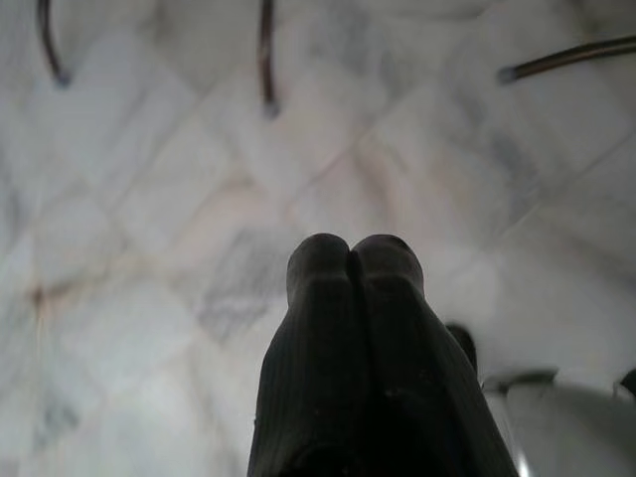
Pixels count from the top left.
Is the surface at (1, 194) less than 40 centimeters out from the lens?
no
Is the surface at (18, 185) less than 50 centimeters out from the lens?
no
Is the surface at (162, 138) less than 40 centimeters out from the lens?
no
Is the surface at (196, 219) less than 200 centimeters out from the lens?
yes
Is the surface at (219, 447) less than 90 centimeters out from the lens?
yes
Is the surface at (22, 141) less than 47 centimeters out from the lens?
no
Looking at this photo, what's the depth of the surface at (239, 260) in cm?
68.1 centimeters
